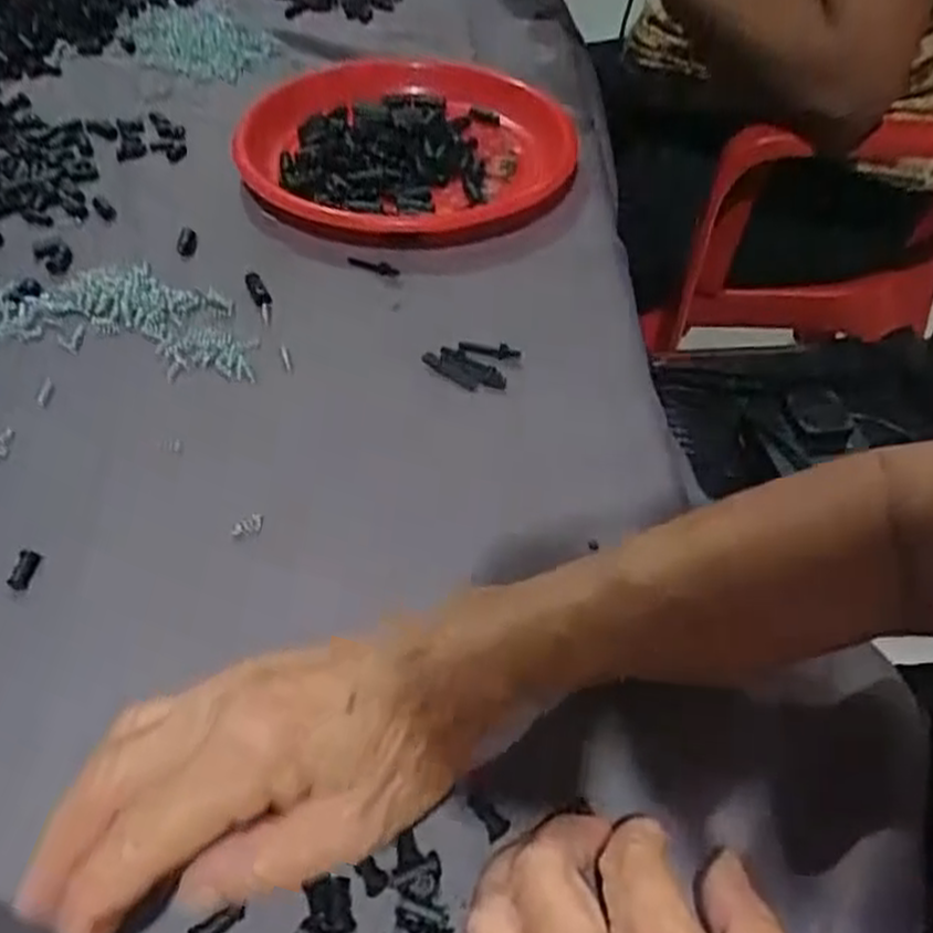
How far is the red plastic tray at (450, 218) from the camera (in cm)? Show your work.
Opposite edges: (230, 144), (578, 159)
Real size ≈ 23.9 cm
Apparent size = √((578 − 230)² + (159 − 144)²) = 348 px
Focal length ≈ 870 px
Distance from the camera = focal length × real size ÷ apparent size = 870 × 23.9 ÷ 348 = 59.8 cm
